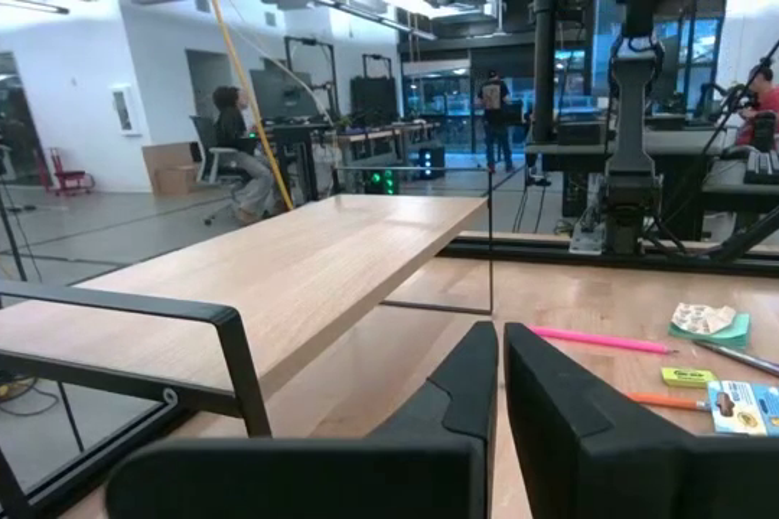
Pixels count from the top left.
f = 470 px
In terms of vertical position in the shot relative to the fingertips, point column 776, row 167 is further up.
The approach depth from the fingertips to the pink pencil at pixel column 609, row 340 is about 34.4 centimeters.
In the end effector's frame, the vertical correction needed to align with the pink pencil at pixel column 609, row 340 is 19.2 centimeters down.
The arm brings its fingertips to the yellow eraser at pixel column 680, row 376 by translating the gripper 19.2 centimeters to the right, 18.7 centimeters down and 26.9 centimeters forward.
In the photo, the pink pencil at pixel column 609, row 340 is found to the right of the gripper.
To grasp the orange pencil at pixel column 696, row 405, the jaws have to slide right.
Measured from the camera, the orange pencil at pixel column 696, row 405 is 38.7 centimeters away.
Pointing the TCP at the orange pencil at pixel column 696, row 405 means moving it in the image down.
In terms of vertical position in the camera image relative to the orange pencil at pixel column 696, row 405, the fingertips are further up.
